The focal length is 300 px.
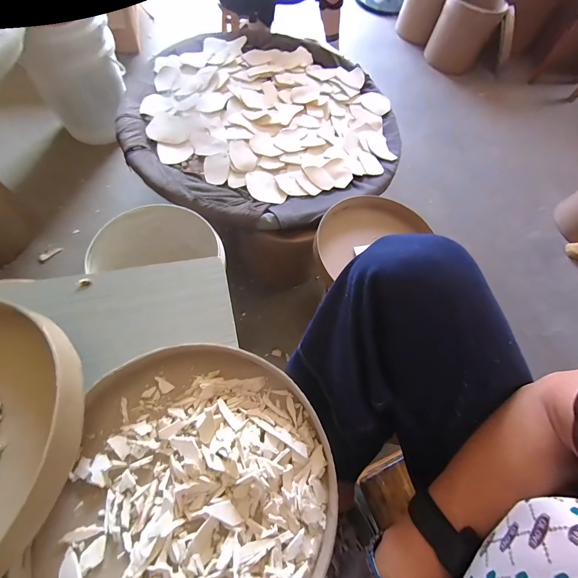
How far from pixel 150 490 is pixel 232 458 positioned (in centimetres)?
9.5

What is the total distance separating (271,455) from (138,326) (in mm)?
246

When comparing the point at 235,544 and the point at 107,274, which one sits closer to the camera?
the point at 235,544

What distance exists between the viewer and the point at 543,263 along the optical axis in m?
1.117

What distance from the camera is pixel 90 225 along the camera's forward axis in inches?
40.93

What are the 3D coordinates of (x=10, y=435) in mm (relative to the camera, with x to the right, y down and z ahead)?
(-282, 148, 305)

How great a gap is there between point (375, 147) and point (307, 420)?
2.749 feet

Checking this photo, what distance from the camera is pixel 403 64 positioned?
1602 mm

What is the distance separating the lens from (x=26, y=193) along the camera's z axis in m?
1.329

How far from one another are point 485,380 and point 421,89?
165.3 centimetres

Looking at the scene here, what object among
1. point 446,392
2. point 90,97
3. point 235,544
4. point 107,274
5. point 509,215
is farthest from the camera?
point 509,215

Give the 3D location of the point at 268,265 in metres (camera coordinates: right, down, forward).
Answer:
(-0.071, -0.079, 1.032)

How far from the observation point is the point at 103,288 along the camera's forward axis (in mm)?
426

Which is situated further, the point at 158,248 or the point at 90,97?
the point at 90,97

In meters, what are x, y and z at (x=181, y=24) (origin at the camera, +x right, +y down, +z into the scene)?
(-0.503, -1.244, 1.414)

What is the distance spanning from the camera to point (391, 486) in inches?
18.08

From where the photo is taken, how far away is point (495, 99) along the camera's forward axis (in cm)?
156.0

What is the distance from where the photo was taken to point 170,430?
0.349m

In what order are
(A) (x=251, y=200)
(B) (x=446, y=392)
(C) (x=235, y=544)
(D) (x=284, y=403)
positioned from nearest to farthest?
(B) (x=446, y=392) → (C) (x=235, y=544) → (D) (x=284, y=403) → (A) (x=251, y=200)

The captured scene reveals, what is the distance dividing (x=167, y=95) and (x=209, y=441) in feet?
3.364

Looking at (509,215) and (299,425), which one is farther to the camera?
(509,215)

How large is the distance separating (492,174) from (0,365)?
1539mm

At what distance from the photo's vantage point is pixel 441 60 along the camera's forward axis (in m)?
1.599
